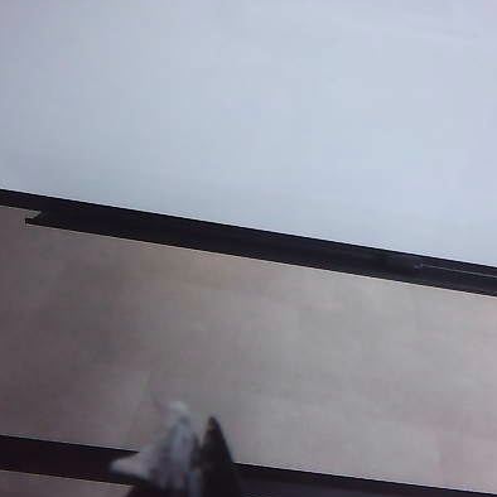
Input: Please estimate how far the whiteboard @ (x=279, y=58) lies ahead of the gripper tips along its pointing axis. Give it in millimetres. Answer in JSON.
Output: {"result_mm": 378}
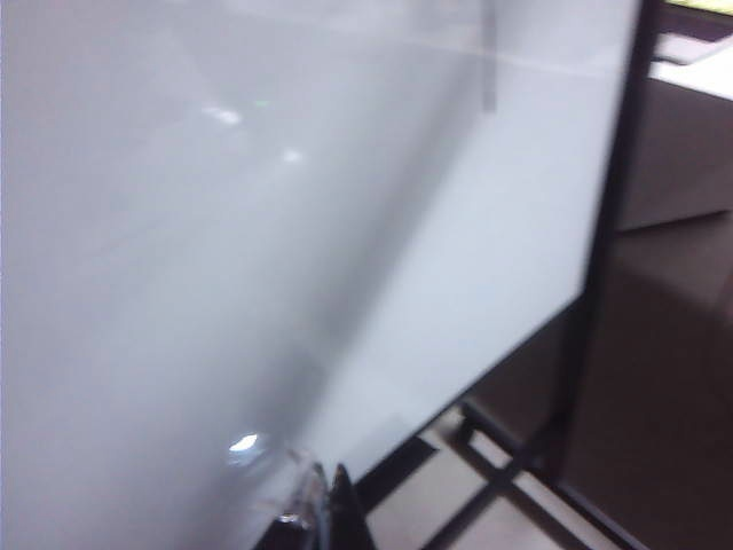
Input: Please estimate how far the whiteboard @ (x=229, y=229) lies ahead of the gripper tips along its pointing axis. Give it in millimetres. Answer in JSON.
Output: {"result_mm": 225}
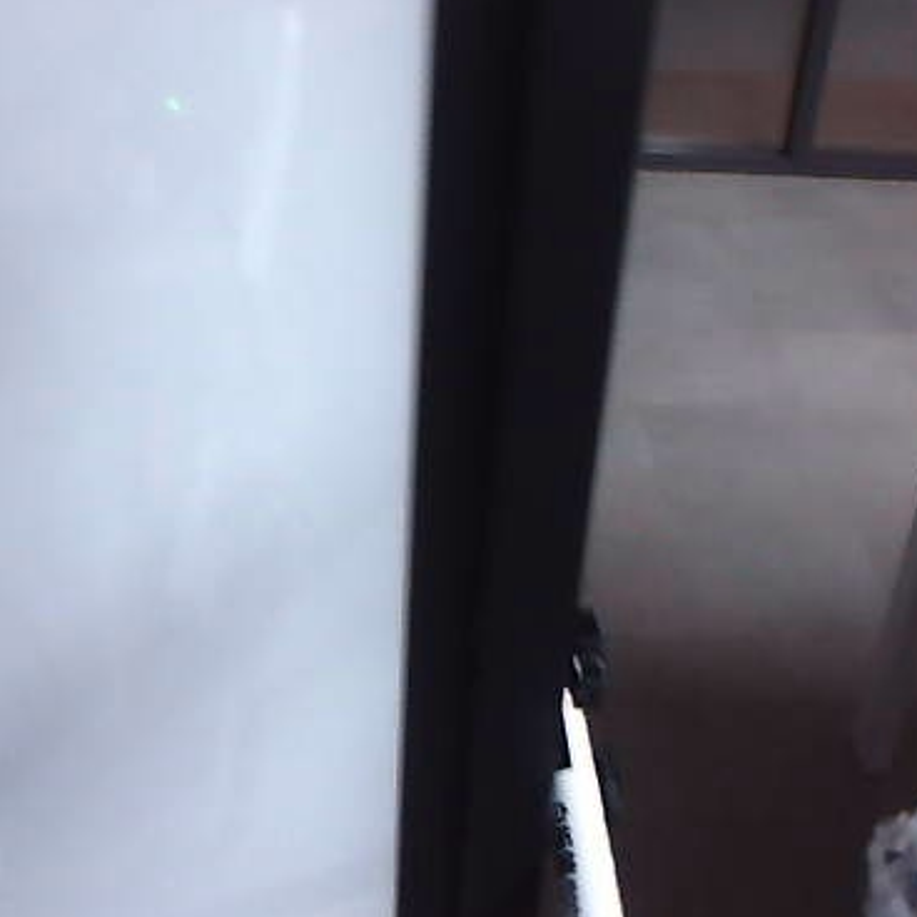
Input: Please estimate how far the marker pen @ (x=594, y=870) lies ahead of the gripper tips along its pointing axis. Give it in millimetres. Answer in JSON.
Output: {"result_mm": 119}
